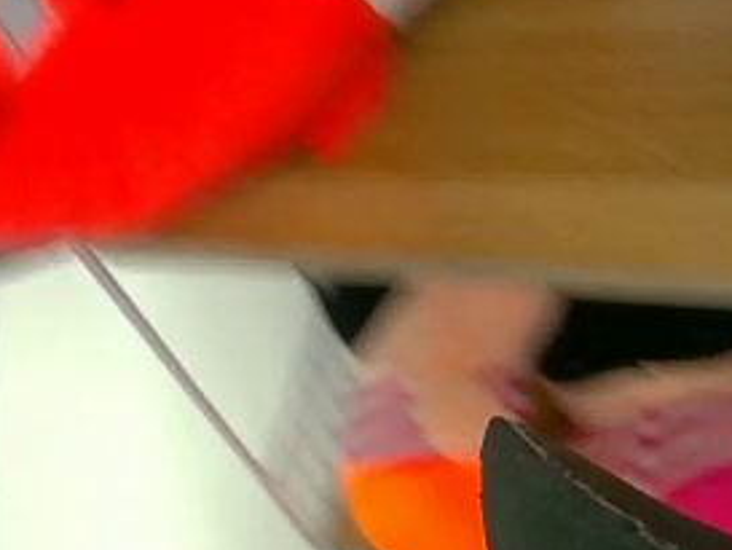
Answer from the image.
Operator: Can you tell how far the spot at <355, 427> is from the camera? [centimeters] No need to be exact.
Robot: Around 41 cm.
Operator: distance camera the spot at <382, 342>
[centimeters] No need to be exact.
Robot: I'd say 38 cm.
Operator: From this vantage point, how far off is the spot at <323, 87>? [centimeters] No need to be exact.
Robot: The spot at <323, 87> sits about 24 cm away.
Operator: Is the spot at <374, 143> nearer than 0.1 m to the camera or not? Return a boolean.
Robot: False
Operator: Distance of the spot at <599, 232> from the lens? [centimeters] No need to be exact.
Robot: It's roughly 23 cm from the lens.
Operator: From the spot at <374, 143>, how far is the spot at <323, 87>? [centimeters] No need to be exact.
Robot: Approximately 2 cm.
